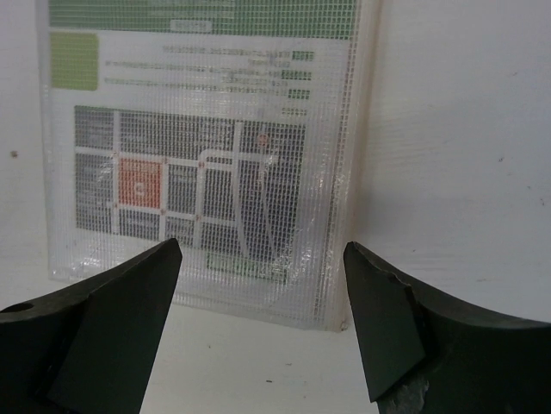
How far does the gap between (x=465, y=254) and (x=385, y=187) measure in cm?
6.3

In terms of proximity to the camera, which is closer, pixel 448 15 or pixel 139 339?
pixel 139 339

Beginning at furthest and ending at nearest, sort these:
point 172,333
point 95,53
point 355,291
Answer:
point 172,333 > point 95,53 > point 355,291

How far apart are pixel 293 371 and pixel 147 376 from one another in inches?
6.00

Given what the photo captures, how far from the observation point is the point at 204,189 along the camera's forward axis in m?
0.23

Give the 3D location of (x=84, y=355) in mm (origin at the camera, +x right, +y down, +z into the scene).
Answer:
(-43, 33, 76)

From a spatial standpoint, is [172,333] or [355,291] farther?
[172,333]

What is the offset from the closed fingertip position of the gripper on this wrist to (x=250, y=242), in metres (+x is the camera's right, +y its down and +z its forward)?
(-0.011, 0.004, 0.082)

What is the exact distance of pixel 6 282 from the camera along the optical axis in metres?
0.29

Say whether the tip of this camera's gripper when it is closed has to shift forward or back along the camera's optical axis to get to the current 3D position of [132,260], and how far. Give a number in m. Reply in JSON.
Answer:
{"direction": "back", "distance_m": 0.037}

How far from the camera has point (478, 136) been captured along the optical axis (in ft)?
0.63

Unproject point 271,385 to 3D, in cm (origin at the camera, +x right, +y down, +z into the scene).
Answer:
(-0.3, 12.8, 24.9)

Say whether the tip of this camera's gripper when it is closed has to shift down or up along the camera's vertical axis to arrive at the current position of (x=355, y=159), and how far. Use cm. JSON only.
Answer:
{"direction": "up", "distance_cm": 4.9}

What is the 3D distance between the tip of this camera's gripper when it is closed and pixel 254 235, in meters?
0.08

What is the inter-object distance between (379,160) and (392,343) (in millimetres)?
138

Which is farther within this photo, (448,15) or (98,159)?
(98,159)

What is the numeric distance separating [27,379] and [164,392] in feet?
0.81

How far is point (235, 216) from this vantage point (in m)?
0.23

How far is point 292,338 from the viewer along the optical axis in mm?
239

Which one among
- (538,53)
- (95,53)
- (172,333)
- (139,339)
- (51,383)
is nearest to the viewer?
(51,383)

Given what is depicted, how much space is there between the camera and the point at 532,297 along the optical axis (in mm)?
200

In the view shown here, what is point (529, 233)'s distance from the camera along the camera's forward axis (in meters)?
0.20

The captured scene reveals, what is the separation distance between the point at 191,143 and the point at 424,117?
14.9 cm

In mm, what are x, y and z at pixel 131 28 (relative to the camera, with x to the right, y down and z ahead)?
(-97, -123, 225)

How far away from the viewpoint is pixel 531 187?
0.626ft

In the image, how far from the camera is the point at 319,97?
0.677 feet

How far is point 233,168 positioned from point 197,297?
0.328 ft
